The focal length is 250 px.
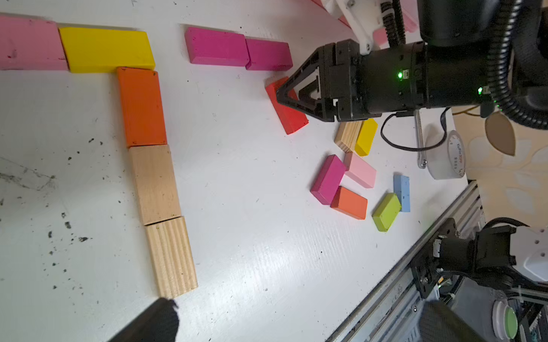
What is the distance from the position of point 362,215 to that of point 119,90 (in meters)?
0.309

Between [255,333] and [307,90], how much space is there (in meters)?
0.249

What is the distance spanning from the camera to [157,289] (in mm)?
220

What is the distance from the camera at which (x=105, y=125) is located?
0.219 meters

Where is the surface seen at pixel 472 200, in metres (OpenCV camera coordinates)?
(0.524, 0.072, 0.615)

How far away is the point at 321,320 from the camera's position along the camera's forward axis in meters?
0.313

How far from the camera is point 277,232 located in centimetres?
29.3

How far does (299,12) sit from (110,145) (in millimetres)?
283

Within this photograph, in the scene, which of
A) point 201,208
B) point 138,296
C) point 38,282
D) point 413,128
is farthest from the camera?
point 413,128

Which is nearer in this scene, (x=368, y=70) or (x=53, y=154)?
(x=53, y=154)

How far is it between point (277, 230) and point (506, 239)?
384 millimetres

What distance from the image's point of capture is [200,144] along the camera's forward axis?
0.257m

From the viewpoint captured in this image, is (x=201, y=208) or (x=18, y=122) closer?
(x=18, y=122)

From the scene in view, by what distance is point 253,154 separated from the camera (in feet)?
0.940

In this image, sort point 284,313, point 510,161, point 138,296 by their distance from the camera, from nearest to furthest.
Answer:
point 138,296, point 284,313, point 510,161

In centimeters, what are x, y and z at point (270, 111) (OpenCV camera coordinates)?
(-0.2, -6.7, 30.5)

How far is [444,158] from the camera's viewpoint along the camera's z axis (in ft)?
1.536

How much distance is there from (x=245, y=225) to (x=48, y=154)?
0.164 metres

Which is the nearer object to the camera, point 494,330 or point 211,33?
point 211,33

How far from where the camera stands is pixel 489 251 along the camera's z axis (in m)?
0.387

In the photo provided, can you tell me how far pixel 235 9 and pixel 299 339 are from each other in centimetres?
36.4

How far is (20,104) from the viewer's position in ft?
0.638

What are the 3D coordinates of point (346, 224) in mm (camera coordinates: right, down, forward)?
(106, 72, 355)
